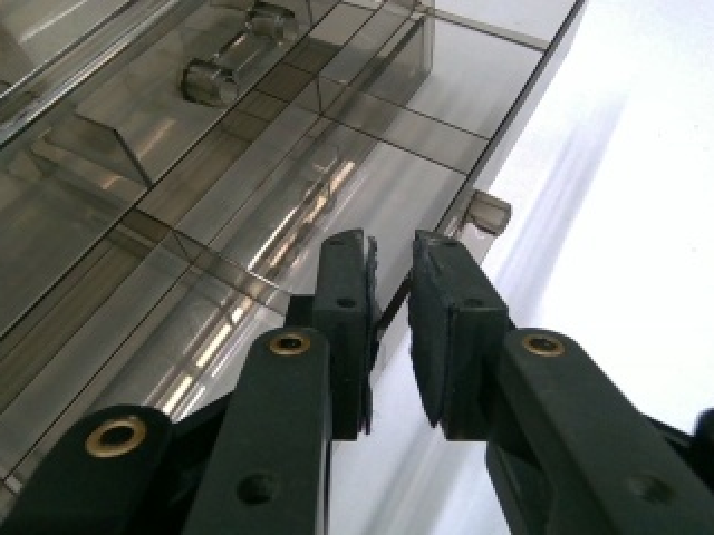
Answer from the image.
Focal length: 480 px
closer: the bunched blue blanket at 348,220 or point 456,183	not in frame
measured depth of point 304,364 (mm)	70
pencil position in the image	not in frame
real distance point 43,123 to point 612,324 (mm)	169
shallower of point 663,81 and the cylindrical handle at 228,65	cylindrical handle at 228,65
